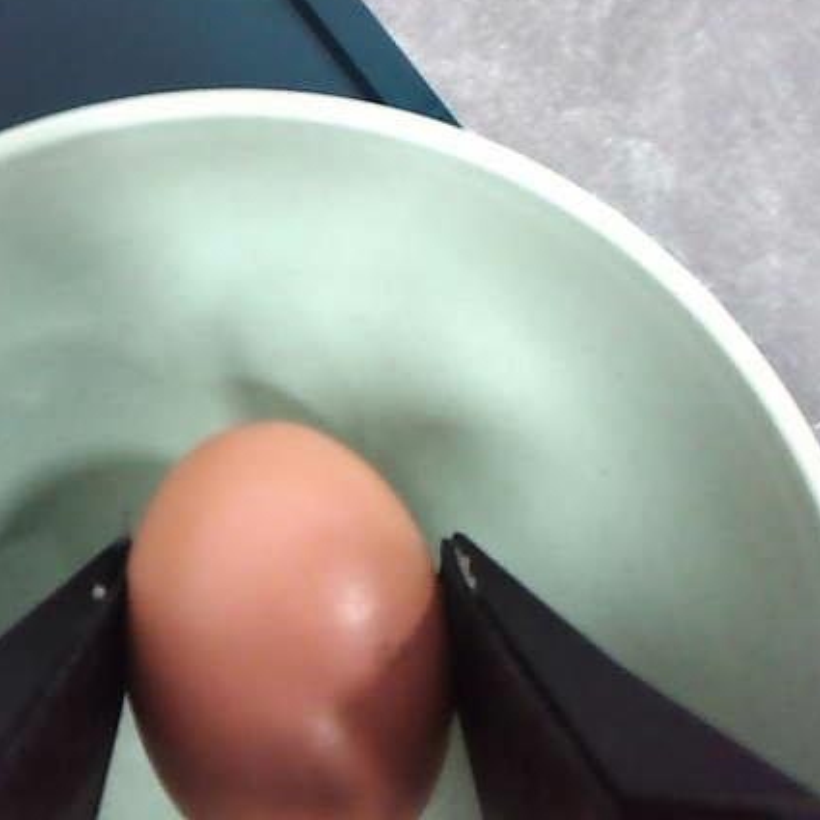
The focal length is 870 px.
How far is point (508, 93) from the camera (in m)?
0.183
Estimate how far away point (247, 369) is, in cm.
14.1
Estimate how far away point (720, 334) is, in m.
0.106
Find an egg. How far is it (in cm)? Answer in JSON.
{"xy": [292, 699], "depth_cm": 9.5}
